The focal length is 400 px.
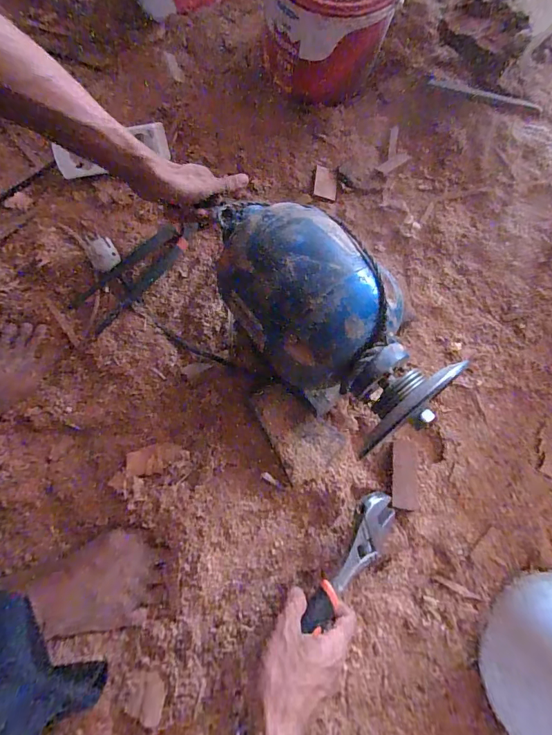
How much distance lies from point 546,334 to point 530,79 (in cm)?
40.9

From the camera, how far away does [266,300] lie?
1.145 ft

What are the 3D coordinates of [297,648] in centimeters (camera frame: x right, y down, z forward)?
(1.9, 23.5, 41.4)

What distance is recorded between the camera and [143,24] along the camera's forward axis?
1.800 ft

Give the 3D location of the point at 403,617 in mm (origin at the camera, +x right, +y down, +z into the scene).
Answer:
(137, 254, 500)

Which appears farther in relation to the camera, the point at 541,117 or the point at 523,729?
the point at 541,117

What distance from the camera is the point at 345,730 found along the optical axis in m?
0.494

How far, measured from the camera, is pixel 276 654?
408 mm

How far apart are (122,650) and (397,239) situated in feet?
1.927

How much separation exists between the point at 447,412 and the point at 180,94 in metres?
0.618

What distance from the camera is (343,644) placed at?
0.440 metres

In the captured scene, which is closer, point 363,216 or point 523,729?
point 523,729

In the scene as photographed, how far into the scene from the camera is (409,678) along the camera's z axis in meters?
0.499

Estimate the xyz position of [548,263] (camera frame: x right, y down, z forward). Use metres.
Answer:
(0.376, -0.150, 0.528)

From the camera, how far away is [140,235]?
1.753 feet

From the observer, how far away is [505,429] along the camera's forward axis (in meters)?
0.514

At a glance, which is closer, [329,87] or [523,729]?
[523,729]

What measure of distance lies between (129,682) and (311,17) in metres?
0.774

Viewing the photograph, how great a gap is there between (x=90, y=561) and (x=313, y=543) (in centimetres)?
25.1

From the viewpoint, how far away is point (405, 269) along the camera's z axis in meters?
0.535

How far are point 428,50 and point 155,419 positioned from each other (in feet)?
2.277
